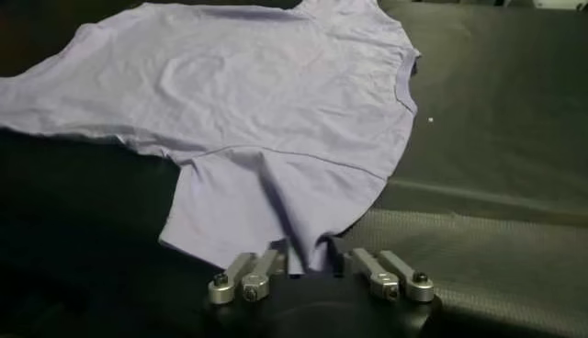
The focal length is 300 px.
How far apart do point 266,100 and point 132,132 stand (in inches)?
6.15

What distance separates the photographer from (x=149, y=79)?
41.6 centimetres

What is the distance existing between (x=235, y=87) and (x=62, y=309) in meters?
0.290

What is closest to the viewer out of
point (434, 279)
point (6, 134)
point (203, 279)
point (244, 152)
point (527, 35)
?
point (434, 279)

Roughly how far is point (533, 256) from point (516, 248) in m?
0.011

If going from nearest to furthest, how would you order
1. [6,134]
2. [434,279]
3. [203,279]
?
[434,279]
[203,279]
[6,134]

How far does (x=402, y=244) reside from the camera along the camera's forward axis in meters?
0.239

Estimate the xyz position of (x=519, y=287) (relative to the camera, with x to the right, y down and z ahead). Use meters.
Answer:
(0.159, 0.080, 0.213)

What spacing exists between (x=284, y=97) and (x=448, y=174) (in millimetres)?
207

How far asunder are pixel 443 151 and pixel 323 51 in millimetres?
241

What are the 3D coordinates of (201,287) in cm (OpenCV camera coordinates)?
(-7.5, 8.9, 23.8)

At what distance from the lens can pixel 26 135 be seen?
35.2 centimetres

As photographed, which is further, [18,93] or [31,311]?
[18,93]

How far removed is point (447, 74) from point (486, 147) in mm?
144

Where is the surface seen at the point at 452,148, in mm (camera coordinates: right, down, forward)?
(160, -27, 309)

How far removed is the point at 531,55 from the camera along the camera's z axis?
0.427 m

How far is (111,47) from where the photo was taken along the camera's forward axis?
1.645 feet

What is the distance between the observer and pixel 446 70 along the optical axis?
1.352 ft

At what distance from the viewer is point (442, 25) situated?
0.507 meters

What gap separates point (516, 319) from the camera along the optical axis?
200 mm

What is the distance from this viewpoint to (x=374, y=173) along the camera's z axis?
288 mm

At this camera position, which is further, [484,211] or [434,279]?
[484,211]

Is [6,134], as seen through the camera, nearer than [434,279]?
No
